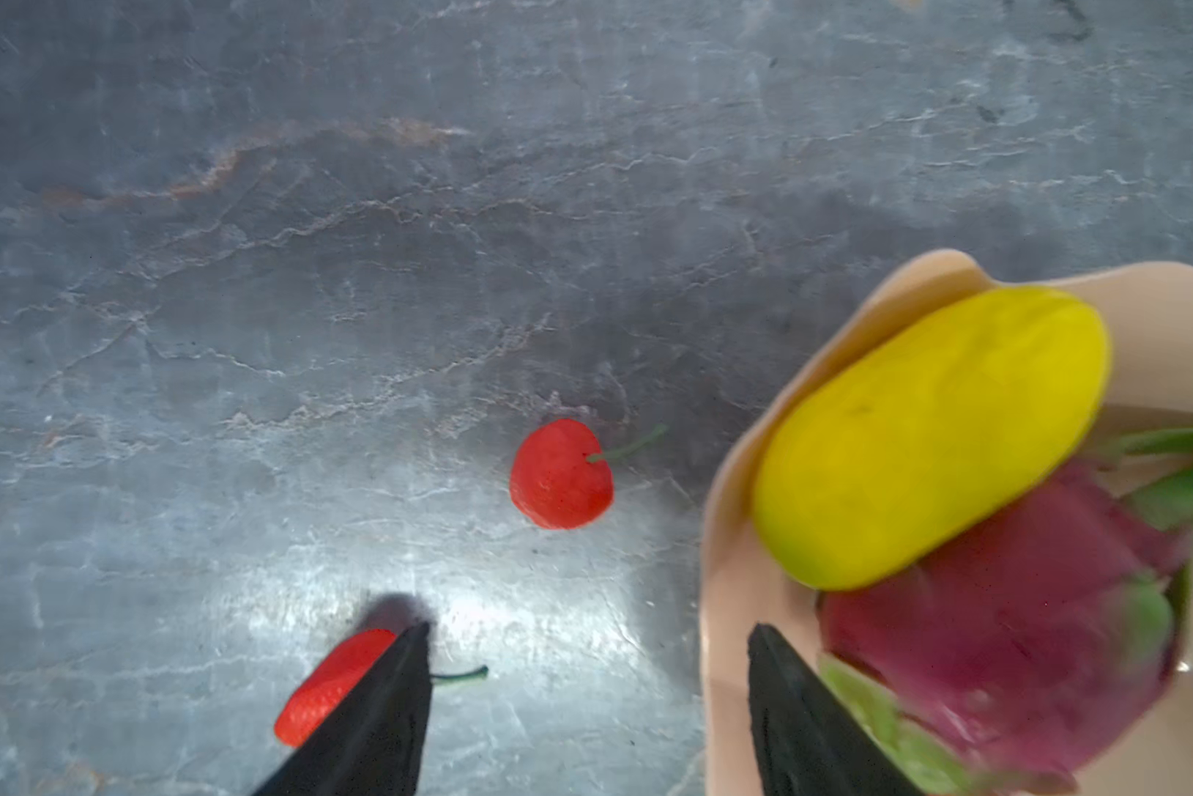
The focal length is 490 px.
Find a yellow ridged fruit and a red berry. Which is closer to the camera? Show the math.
Yellow ridged fruit: at (940, 426), depth ~ 12.6 cm
Red berry: at (559, 487), depth ~ 17.6 cm
Compare the depths: 12.6 < 17.6
Answer: yellow ridged fruit
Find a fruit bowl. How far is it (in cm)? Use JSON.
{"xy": [1169, 310], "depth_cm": 16.8}
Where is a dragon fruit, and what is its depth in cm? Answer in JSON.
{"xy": [999, 658], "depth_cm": 13.4}
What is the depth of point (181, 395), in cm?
19.4
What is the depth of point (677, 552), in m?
0.211
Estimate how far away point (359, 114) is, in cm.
20.6
